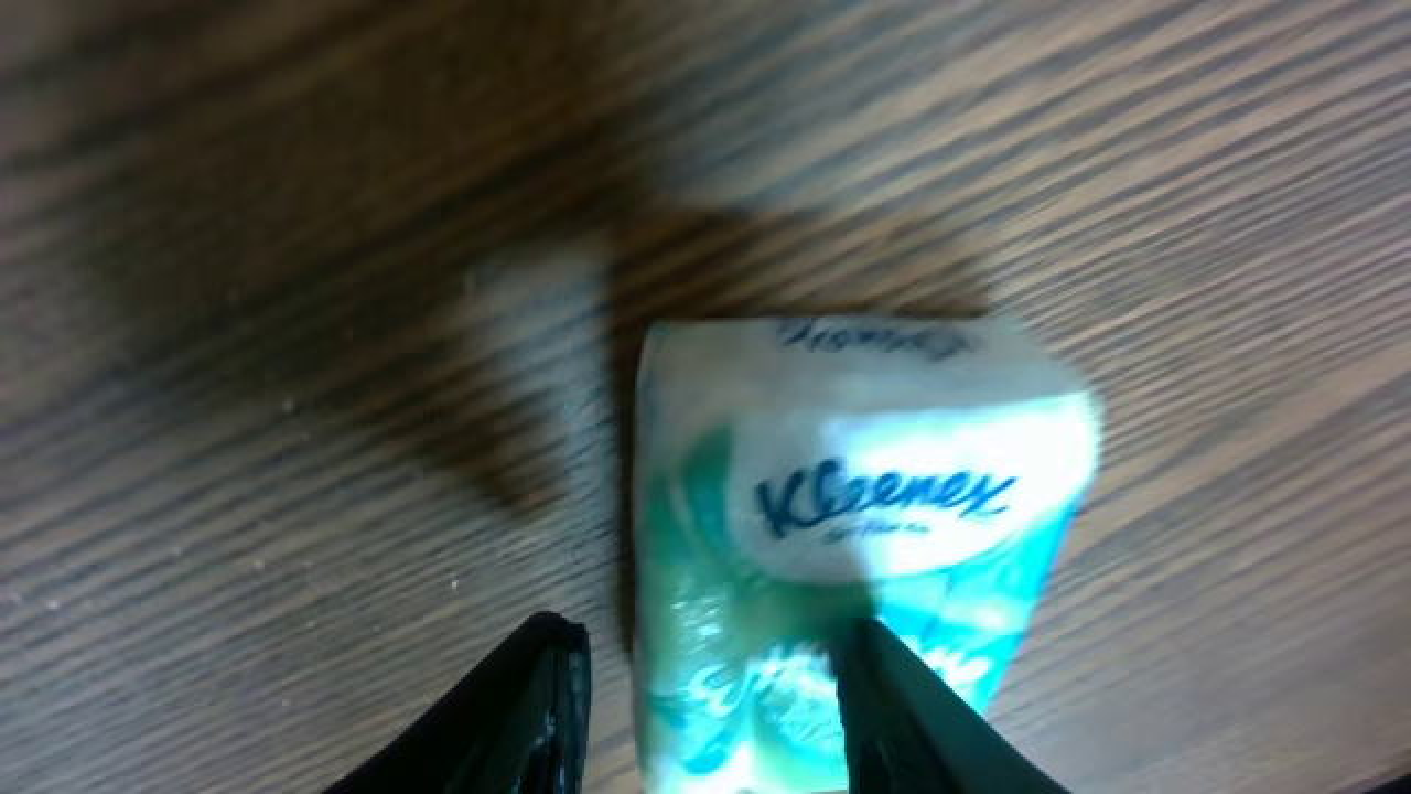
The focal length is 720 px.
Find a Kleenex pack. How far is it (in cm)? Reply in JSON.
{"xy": [869, 444], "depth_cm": 7.7}
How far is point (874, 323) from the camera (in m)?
0.090
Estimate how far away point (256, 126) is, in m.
0.072
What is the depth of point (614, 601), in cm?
11.9
